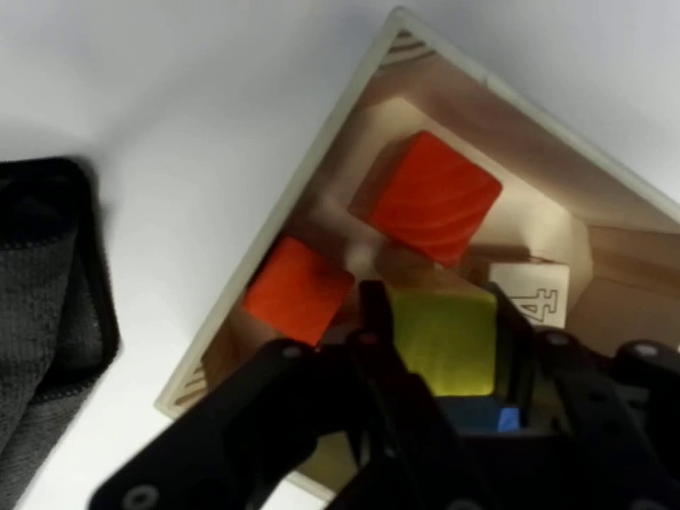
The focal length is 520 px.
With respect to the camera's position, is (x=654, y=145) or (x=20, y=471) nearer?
(x=20, y=471)

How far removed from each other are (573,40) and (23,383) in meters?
0.240

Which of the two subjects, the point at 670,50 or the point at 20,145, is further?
the point at 670,50

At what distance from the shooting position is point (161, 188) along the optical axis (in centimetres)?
20.0

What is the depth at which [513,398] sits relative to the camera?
13.6cm

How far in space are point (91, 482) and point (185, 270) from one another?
0.094 meters

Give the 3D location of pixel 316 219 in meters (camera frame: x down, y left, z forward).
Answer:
(-0.014, 0.010, 0.207)

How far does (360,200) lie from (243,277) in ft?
0.185

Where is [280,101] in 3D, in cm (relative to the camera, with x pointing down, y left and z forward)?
(-5.9, 2.3, 20.1)

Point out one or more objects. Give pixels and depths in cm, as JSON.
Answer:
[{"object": "pale block", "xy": [530, 290], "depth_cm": 19.2}, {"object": "blue block", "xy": [477, 414], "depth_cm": 16.8}, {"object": "yellow block", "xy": [445, 347], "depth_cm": 14.8}]

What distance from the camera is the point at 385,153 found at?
192mm

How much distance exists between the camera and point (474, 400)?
170 mm

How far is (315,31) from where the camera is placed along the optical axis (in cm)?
19.9

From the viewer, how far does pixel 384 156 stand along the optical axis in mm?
187

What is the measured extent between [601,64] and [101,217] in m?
0.207

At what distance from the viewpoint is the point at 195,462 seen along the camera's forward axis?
86 millimetres

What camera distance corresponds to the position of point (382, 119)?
0.205m
